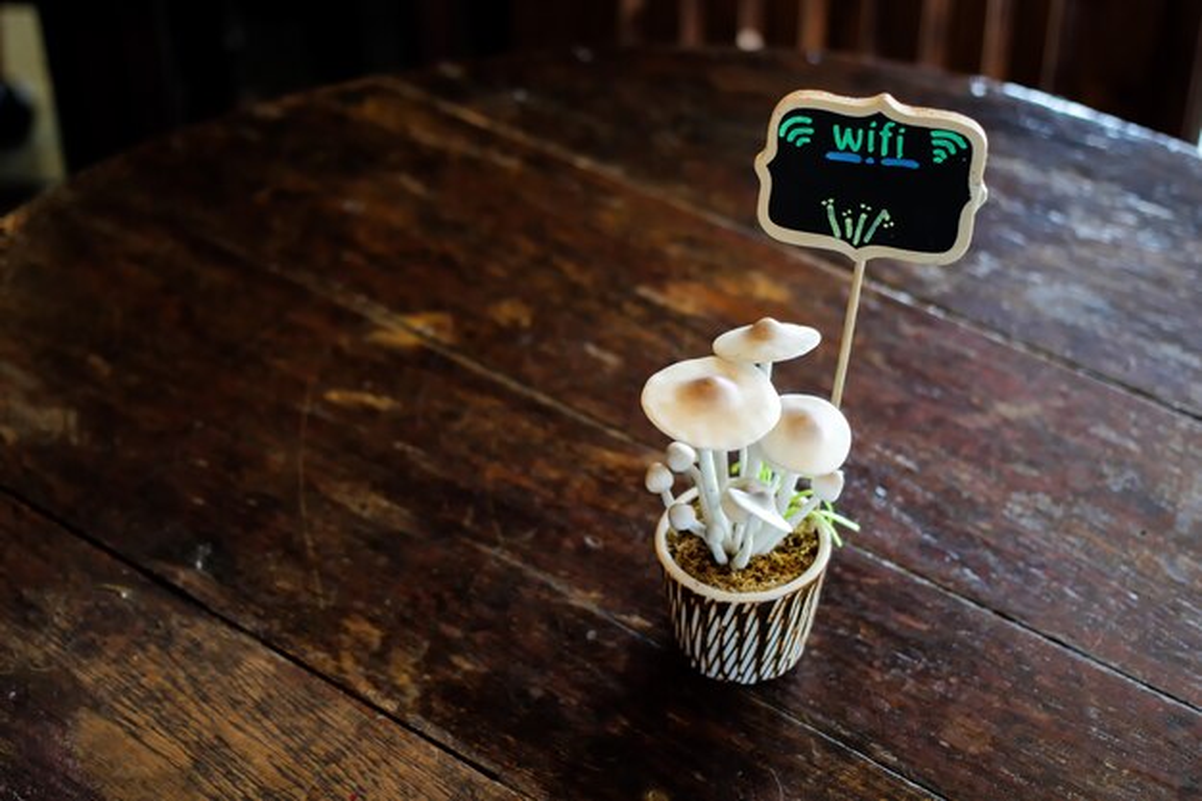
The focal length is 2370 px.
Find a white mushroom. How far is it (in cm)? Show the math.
Location: (711, 417)
Edges: (703, 358), (724, 536)
Size in pixels = √((724 - 703)² + (536 - 358)²) = 179 px
True size ≈ 6.8 cm
Depth = focal length × true size / size in pixels = 2370 × 6.8 / 179 = 90.0 cm
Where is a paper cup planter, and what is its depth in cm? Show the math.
Location: (745, 500)
Edges: (742, 680), (745, 327)
Size in pixels = √((745 - 742)² + (680 - 327)²) = 353 px
True size ≈ 14.0 cm
Depth = focal length × true size / size in pixels = 2370 × 14.0 / 353 = 94.0 cm
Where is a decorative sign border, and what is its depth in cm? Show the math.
Location: (901, 118)
Edges: (757, 156), (984, 183)
Size in pixels = √((984 - 757)² + (183 - 156)²) = 229 px
True size ≈ 8.6 cm
Depth = focal length × true size / size in pixels = 2370 × 8.6 / 229 = 89.0 cm
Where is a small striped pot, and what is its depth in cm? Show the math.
Location: (742, 619)
Edges: (669, 607), (809, 629)
Size in pixels = √((809 - 669)² + (629 - 607)²) = 142 px
True size ≈ 5.7 cm
Depth = focal length × true size / size in pixels = 2370 × 5.7 / 142 = 95.1 cm
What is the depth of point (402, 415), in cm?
112.6
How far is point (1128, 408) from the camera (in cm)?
112.9
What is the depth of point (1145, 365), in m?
1.156
